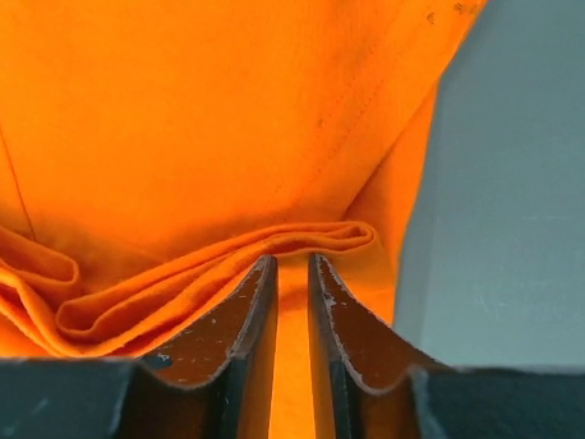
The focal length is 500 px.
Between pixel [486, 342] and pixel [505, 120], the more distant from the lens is pixel [486, 342].
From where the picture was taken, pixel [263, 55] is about 15.0 cm away.
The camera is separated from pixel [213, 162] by 16.5 cm.
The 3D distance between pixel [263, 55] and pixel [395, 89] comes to 4.1 cm.
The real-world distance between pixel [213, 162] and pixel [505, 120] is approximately 9.2 cm.
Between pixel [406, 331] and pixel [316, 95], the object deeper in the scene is pixel [406, 331].
